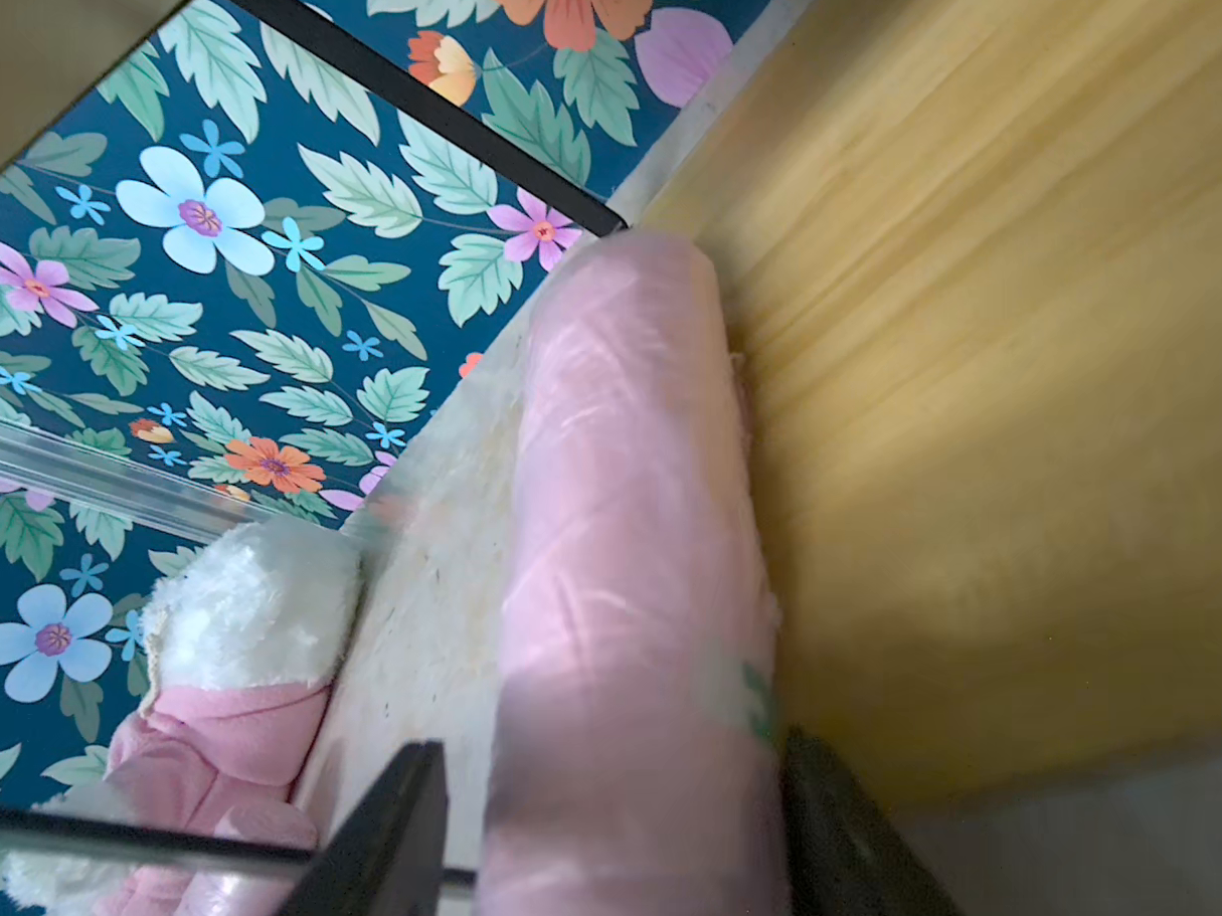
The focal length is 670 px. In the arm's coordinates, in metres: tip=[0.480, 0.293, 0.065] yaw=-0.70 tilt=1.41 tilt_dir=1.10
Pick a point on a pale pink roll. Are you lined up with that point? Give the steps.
Pale pink roll: at (632, 899)
Going straight down, the gripper lands at: (596, 777)
Offset right in the image: about 0.004 m
Offset up in the image: about -0.014 m
Image right, in the arm's axes = (cos(yaw), sin(yaw)) = (cos(-0.70), sin(-0.70)) = (0.765, -0.644)
Image up, in the arm's axes = (-sin(yaw), cos(yaw)) = (0.644, 0.765)
Move = offset right * image right + offset up * image up = 0.004 * (0.765, -0.644) + (-0.014) * (0.644, 0.765) = (-0.006, -0.013) m
Goal = tip + move = (0.480, 0.293) + (-0.006, -0.013) = (0.474, 0.280) m
Distance to move = sqrt((-0.006)^2 + (-0.013)^2) = 0.014 m
Lined up (within 0.02 m)? 0.014 < 0.02, so yes
